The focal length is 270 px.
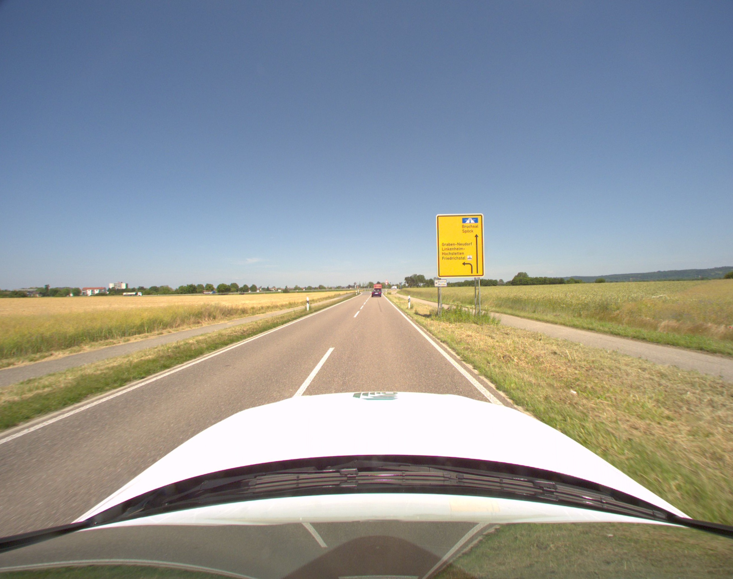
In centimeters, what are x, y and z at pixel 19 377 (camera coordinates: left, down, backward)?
(807, 204, -629)

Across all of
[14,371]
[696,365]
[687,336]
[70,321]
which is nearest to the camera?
[696,365]

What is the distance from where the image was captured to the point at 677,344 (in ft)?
26.2

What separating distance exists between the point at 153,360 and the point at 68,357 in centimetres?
522

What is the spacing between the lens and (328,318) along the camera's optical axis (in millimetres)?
14930

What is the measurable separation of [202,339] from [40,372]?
3505mm

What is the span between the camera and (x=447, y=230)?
43.4ft

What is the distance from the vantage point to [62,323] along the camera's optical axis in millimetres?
10817

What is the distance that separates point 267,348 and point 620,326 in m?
12.7

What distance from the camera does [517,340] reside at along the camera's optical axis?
845 cm

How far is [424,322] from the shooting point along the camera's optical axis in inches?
462

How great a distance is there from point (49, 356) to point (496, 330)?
1496cm

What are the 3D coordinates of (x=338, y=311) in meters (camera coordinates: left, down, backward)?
(2.33, 1.64, -19.22)

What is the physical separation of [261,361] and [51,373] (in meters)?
4.59

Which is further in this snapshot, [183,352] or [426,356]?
[183,352]

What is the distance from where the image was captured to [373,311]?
62.3 ft

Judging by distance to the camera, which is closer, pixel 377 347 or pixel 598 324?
pixel 377 347

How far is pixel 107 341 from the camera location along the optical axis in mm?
10888

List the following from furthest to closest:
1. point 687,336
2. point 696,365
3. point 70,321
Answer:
point 70,321 > point 687,336 > point 696,365

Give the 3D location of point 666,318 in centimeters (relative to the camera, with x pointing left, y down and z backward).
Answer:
(-1114, 115, -1036)

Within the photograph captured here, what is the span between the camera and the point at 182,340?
10137mm

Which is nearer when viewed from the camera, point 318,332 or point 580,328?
point 318,332

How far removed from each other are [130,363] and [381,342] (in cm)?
594
